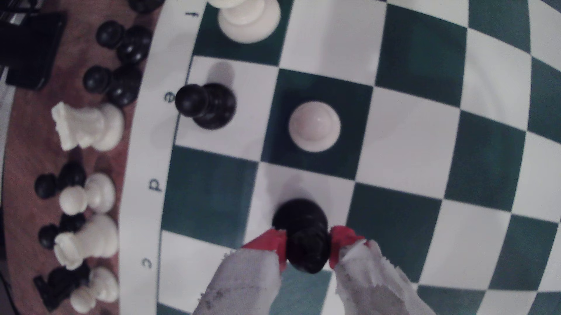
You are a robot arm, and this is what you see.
Tell which is farther away: the surface at (65,119) or the surface at (450,290). Answer: The surface at (450,290).
Judge whether the surface at (66,108) lies more than 27 centimetres away from the camera. Write 1 for yes and 0 for no. Answer: 0
What's the range from the camera to the black pawn located at (208,104)? [cm] No need to be exact. Say it as you would aloud. Answer: Eleven centimetres.
how far away is the surface at (495,66) from the camera in this shot
[cm] No need to be exact. Say it as you would aloud. Answer: Thirteen centimetres.
What's the camera depth reading for the white pawn located at (313,126)? [cm] No need to be exact. Say it as you would aloud. Answer: Thirteen centimetres.
If I'm looking through this camera, how far away is the surface at (325,105)? [cm] No need to be exact. Say it as you would aloud. Answer: Thirteen centimetres.
Length of the straight line joining the surface at (66,108) and the white pawn located at (313,126)? [cm] No need to be exact. Say it as you would aloud. Answer: Ten centimetres.
